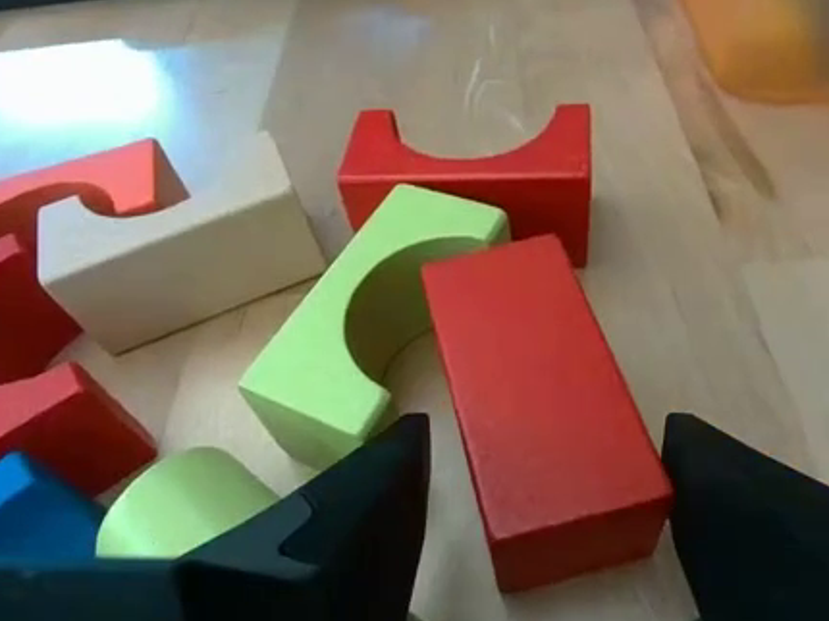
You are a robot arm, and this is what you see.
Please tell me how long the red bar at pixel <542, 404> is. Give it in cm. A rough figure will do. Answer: 6
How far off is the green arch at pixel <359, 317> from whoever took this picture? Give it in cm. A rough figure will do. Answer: 13
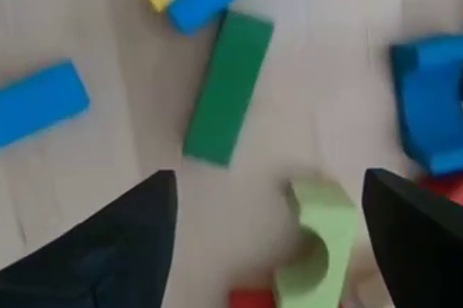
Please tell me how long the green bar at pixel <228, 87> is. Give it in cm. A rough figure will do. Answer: 7
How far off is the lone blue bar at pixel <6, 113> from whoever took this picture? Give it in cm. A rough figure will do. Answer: 21
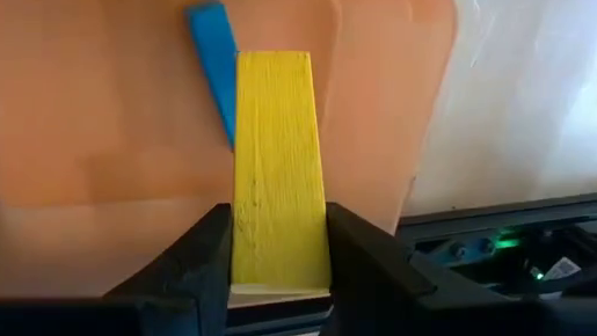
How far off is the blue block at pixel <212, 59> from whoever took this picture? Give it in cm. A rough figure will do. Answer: 16
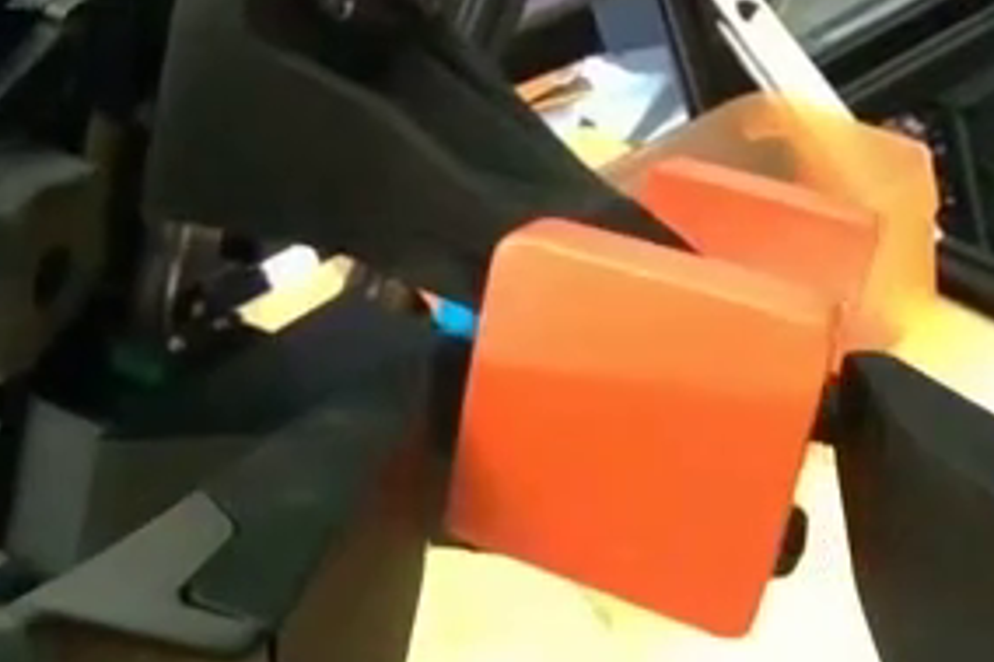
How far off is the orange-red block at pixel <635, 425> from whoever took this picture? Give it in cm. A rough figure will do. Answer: 10
